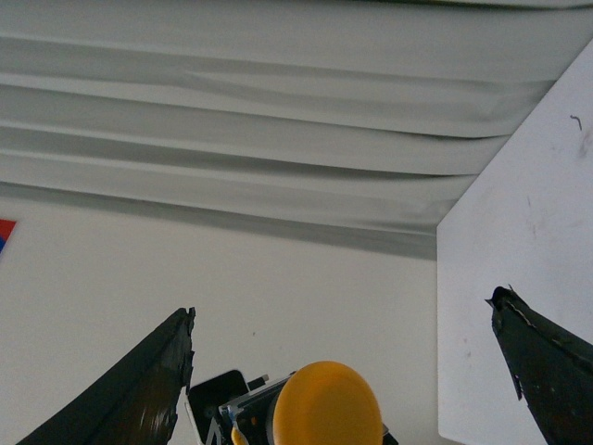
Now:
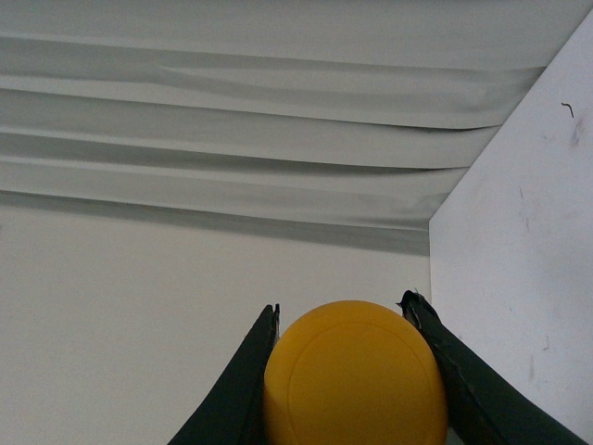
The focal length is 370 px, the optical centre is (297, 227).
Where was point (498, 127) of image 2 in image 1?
[507, 137]
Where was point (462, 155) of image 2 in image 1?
[472, 162]
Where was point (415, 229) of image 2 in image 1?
[423, 233]
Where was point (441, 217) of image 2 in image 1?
[449, 222]
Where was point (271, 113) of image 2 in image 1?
[288, 118]
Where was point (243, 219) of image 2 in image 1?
[254, 218]
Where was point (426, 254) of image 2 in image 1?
[434, 258]
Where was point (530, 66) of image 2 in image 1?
[541, 79]
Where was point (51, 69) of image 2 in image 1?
[81, 71]
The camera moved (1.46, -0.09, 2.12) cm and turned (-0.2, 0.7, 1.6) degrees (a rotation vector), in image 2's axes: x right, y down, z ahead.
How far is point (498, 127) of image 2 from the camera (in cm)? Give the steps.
Same point in image 1: (507, 137)
Lens distortion: small
Without the rotation = (507, 137) rotated by (0.2, -0.7, -1.6) degrees = (499, 131)
Disparity in y = 131 - 127 = 4 px, too small to triangulate
Depth by eye: about 58.6 cm
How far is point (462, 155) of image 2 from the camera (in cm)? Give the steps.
Same point in image 1: (472, 162)
Lens distortion: small
Without the rotation = (472, 162) rotated by (0.2, -0.7, -1.6) degrees = (465, 156)
Disparity in x = 465 - 462 = 3 px, too small to triangulate
Depth by eye: about 64.8 cm
